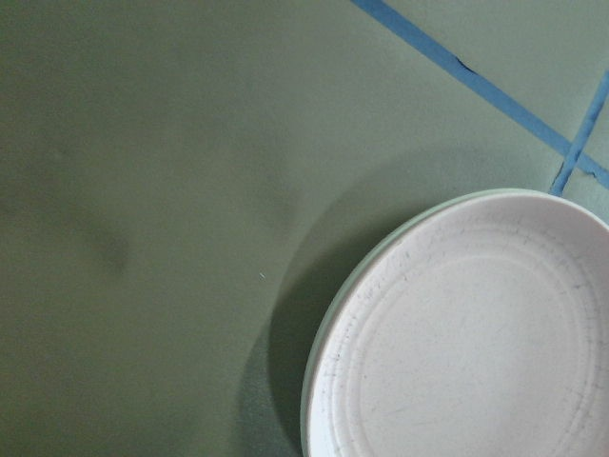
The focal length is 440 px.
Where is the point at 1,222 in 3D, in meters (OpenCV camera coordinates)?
(-0.134, -0.004, 0.194)

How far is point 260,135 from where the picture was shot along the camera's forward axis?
0.731ft

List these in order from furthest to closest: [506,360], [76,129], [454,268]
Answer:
1. [506,360]
2. [454,268]
3. [76,129]

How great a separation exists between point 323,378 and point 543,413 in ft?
0.54

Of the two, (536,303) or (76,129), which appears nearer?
(76,129)

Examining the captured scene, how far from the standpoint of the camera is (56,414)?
0.21m

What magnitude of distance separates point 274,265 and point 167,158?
0.08 metres

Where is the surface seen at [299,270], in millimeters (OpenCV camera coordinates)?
(-3, 22, 240)

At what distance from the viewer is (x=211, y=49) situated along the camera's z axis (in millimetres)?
210

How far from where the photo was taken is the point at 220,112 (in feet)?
0.71

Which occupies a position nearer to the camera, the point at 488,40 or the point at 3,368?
the point at 3,368

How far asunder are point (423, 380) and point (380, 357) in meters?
0.03

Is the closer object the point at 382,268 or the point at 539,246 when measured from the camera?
the point at 382,268

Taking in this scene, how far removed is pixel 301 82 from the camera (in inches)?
8.85

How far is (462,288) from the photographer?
10.15 inches

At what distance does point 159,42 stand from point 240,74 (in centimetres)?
3.9

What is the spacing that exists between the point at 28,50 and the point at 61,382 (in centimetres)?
15.2

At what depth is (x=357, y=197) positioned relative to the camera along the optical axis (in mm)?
243

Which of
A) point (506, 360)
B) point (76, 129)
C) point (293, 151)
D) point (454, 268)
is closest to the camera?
point (76, 129)

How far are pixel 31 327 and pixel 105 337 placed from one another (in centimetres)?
3.2

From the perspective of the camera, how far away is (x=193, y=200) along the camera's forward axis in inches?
8.57

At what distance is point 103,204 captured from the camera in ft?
0.68

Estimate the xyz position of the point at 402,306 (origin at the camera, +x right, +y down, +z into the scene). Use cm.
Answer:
(5.4, 4.2, 24.7)
